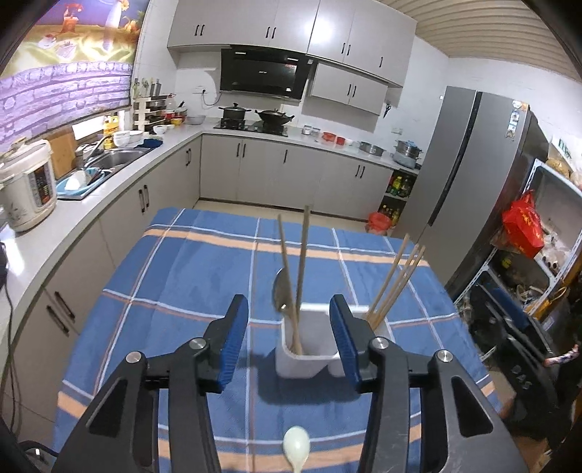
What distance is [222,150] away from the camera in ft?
6.244

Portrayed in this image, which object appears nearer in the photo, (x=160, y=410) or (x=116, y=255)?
(x=160, y=410)

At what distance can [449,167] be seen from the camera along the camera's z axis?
1360mm

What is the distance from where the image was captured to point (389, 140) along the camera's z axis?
8.008 ft

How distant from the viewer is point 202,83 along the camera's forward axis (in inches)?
74.20

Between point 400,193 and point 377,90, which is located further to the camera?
point 400,193

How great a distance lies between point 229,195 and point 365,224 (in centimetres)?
153.7

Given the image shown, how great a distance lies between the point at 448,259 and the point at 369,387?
173.8cm

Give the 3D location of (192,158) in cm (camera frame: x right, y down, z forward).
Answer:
(-81.9, -70.9, 166.9)

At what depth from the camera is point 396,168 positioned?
7.005ft

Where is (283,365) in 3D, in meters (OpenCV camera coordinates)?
(-0.007, 0.159, 0.258)

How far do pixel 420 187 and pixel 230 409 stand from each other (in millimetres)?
2091

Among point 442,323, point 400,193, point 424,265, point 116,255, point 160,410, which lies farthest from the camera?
point 400,193

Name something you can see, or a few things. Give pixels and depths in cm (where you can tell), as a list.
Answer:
- white spoon (297,448)
- blue plaid tablecloth (164,277): 38.4 cm
- white plastic two-compartment utensil holder (309,358): 23.3 cm
- metal spoon (282,297): 26.0 cm

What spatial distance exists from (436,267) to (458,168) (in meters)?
0.798

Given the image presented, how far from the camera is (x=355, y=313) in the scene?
0.991 feet

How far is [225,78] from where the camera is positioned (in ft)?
5.844

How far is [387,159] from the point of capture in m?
2.279
